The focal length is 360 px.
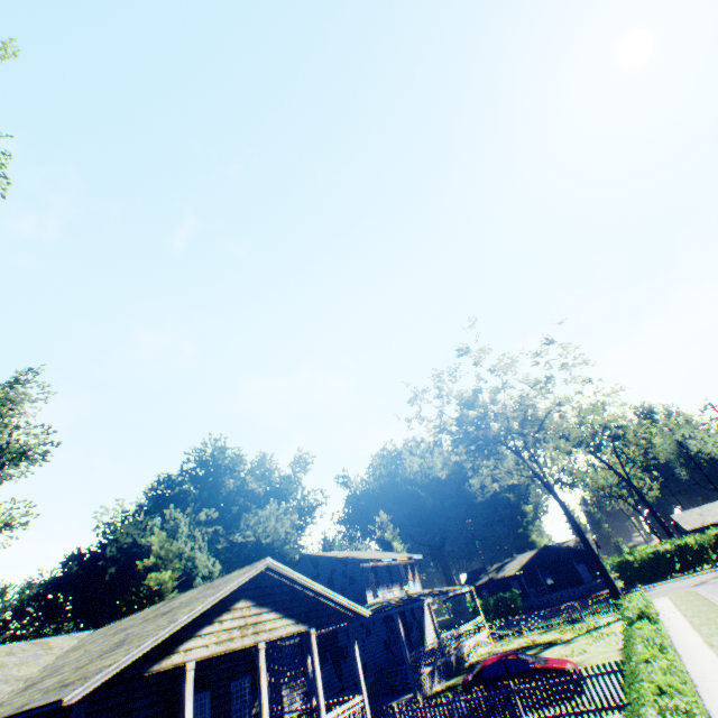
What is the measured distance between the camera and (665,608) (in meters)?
24.0

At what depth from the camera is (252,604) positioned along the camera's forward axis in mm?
11703

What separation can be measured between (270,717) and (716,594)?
97.0 feet

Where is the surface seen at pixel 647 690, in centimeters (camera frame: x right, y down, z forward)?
(609, 699, 757)

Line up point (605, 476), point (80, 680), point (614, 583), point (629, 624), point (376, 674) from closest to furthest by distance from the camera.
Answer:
1. point (80, 680)
2. point (629, 624)
3. point (376, 674)
4. point (614, 583)
5. point (605, 476)

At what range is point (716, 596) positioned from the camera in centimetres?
2380

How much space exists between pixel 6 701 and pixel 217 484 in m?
39.1

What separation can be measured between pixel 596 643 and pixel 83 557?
155ft

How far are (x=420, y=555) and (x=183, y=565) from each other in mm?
22762

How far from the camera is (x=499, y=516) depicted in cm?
7325

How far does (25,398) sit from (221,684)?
119 ft

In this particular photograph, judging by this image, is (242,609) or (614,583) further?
(614,583)

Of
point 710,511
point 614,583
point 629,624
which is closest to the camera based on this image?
point 629,624

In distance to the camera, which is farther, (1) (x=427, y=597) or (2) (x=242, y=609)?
(1) (x=427, y=597)

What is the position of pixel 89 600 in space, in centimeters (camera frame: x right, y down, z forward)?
(-2825, 2532, 3759)

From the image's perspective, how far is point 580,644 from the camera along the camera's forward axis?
71.5 ft

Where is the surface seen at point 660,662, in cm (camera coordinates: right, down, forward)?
(716, 722, 854)

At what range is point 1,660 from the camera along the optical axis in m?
12.2

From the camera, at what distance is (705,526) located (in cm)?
4906

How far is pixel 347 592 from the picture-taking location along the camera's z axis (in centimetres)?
2922

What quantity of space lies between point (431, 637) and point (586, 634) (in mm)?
14108

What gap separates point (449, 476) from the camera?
250 feet

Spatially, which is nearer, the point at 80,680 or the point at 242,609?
the point at 80,680
